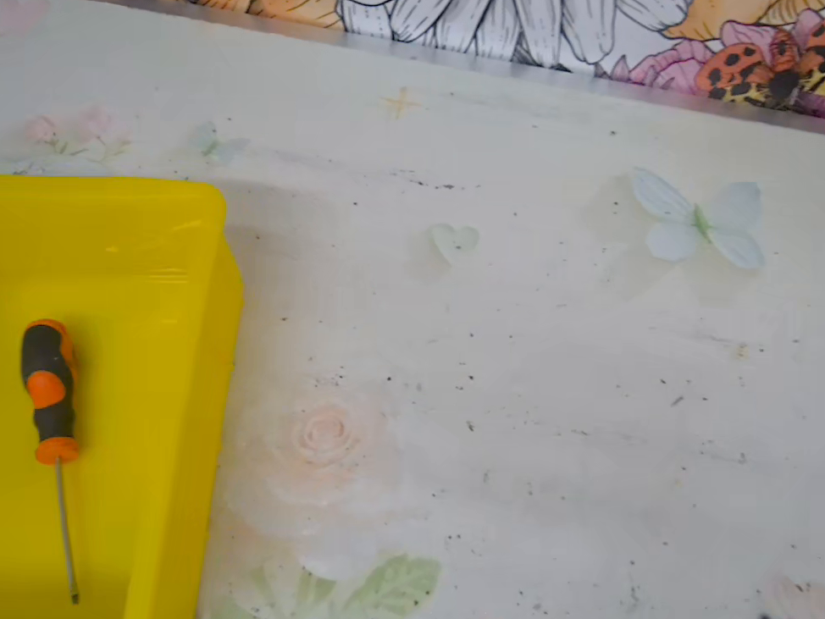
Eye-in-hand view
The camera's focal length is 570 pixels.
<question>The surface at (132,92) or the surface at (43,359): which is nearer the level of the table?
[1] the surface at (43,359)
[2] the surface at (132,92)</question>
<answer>[2] the surface at (132,92)</answer>
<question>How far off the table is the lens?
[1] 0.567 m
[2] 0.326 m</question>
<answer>[2] 0.326 m</answer>
